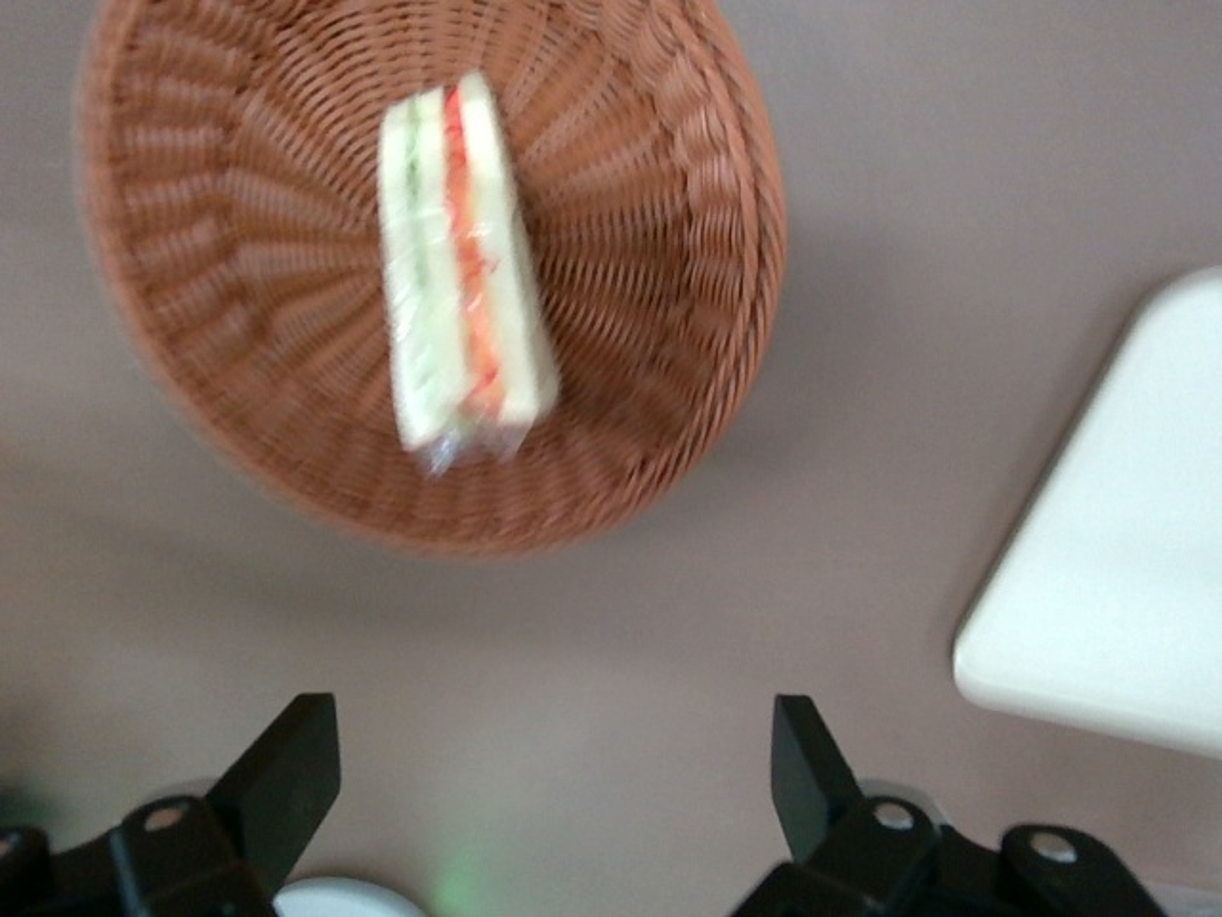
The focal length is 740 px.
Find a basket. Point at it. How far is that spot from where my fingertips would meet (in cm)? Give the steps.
Where the fingertips would meet: at (561, 705), depth ≈ 16.3 cm
Basket: at (631, 230), depth ≈ 34.3 cm
Ahead = object depth - fingertip depth = 34.3 - 16.3 = 18.0 cm
Right of the fingertips ≈ 1.9 cm
Down from the fingertips ≈ -16.3 cm
Total distance = √(ahead² + right² + down²) = √(18.0² + 1.9² + (-16.3)²) = 24.4 cm
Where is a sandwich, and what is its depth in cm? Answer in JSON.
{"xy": [459, 268], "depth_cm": 27.4}
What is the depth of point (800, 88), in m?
0.323
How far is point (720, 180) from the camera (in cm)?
30.4
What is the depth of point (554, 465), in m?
0.387
